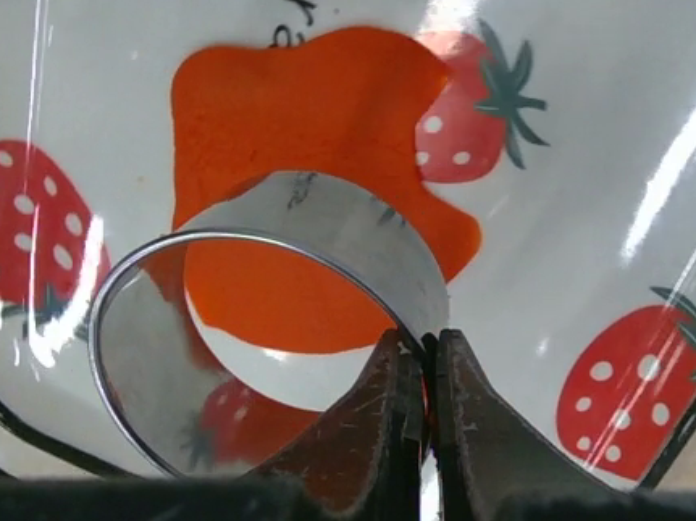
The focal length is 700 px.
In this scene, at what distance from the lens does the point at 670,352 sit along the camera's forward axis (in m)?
0.211

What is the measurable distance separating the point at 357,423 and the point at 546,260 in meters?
0.139

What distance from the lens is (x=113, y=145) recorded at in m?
0.253

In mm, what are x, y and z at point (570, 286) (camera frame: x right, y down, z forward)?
(71, 8, 216)

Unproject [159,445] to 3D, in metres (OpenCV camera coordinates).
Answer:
(-0.039, 0.040, 0.157)

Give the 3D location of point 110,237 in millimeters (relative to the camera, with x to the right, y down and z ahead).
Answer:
(-86, -8, 271)

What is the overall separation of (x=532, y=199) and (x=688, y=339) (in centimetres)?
6.6

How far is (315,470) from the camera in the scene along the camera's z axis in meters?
0.077

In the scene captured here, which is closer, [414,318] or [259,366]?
[414,318]

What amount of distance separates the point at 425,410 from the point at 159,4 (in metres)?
0.170

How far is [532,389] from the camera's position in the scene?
236 mm

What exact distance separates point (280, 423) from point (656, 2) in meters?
0.149

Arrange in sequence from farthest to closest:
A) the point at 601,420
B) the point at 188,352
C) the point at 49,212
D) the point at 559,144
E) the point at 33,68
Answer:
the point at 49,212 → the point at 33,68 → the point at 601,420 → the point at 559,144 → the point at 188,352

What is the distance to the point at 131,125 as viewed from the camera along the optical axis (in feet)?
0.811

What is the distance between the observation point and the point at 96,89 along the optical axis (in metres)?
0.246

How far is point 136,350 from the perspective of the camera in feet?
0.515

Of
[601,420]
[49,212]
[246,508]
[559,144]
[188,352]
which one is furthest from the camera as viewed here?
[49,212]

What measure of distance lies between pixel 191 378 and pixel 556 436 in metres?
0.134

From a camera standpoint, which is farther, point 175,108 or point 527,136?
point 175,108

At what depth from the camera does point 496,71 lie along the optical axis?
19.7 centimetres

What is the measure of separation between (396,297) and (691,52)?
0.114 meters

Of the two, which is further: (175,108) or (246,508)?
(175,108)

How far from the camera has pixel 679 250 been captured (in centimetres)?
19.9
